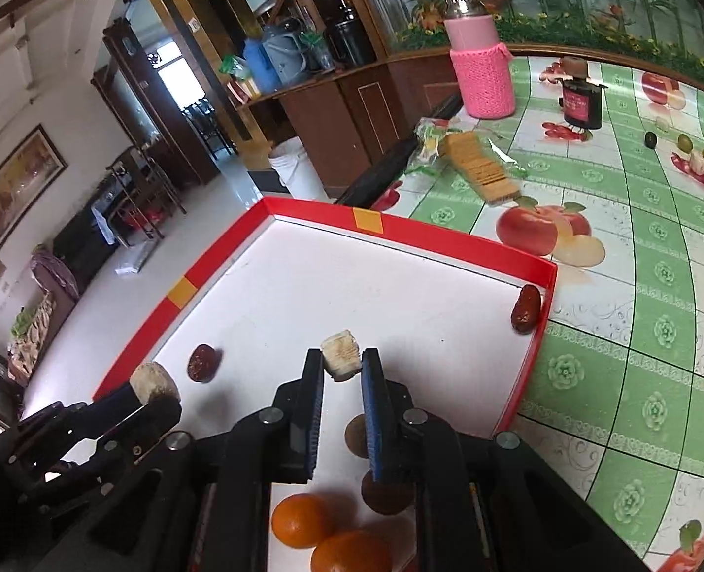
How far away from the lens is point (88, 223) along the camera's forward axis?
9.645 ft

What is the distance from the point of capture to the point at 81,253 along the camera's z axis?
283.0 centimetres

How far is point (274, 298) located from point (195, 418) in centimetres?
10.8

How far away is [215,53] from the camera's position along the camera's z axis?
4.281 feet

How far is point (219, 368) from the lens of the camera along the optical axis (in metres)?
0.197

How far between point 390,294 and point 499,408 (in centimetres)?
9.8

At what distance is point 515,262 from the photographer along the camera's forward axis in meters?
0.158

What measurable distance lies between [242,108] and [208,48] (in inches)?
19.73

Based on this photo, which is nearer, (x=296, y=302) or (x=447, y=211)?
(x=296, y=302)

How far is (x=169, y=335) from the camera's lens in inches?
9.20

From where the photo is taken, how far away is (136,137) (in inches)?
128.63

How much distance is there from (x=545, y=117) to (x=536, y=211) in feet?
0.713

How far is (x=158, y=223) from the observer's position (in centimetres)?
284.9

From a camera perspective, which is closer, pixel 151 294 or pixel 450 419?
pixel 450 419

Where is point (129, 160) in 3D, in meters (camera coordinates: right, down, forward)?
(-2.081, -1.178, 2.103)

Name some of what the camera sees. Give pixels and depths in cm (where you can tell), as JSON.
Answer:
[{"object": "tabletop", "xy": [639, 352]}, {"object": "smaller pale cube", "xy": [341, 362], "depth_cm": 11.7}, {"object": "dark red date", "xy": [203, 362], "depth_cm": 18.6}, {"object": "pink-sleeved flask", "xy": [482, 71], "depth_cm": 27.9}, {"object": "cracker packet", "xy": [479, 167], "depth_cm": 24.4}]

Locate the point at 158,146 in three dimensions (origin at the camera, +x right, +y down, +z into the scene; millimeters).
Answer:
(-2399, -1748, 2938)
